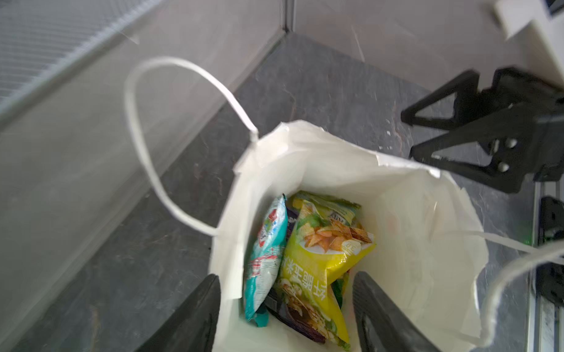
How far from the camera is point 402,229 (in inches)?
9.28

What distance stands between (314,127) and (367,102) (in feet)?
1.329

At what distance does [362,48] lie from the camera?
60.9 cm

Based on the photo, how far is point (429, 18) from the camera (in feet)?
1.564

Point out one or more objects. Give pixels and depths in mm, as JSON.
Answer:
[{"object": "white paper bag", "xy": [407, 218], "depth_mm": 229}]

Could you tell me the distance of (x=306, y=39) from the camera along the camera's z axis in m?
0.619

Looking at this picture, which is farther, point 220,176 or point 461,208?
point 220,176

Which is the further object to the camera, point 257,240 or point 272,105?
point 272,105

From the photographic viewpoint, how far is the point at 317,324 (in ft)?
0.810

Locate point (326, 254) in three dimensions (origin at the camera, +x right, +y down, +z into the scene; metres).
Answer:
(0.050, 0.081, 0.233)

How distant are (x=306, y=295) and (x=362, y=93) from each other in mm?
487

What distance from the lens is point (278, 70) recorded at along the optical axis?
1.858ft

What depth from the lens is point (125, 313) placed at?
13.95 inches

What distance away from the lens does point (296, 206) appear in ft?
1.229

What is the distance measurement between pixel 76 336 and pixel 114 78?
15.07 inches

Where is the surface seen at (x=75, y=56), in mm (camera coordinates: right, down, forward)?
(-263, -143, 263)

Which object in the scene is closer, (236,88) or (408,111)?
(408,111)

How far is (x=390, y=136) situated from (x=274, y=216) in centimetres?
37.9
